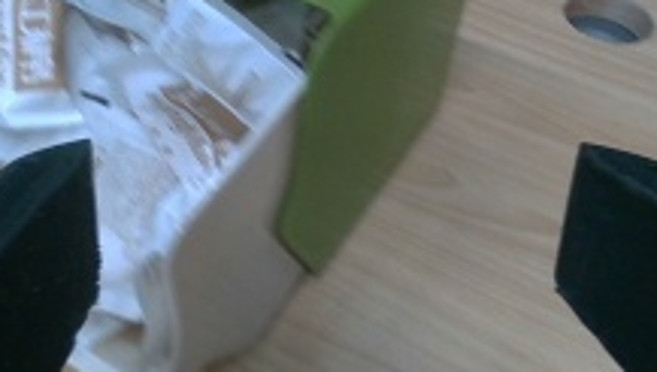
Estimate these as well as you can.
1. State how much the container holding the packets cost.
Can't tell from a photo.
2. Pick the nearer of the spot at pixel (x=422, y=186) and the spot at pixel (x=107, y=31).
The spot at pixel (x=107, y=31)
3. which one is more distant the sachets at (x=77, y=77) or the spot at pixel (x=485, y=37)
The spot at pixel (x=485, y=37)
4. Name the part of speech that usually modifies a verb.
An adverb usually modifies a verb.
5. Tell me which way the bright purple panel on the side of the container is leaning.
The panel on the container is green, not purple, and it leans diagonally, with its lower corner toward the middle of the photo.
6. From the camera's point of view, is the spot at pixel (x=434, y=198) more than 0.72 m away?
No
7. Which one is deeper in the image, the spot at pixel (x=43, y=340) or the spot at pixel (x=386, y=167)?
The spot at pixel (x=386, y=167)
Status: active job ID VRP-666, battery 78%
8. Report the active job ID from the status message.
The active job ID is VRP-666.
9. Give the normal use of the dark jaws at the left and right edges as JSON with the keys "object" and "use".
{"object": "gripper jaws", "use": "grasping and holding objects"}
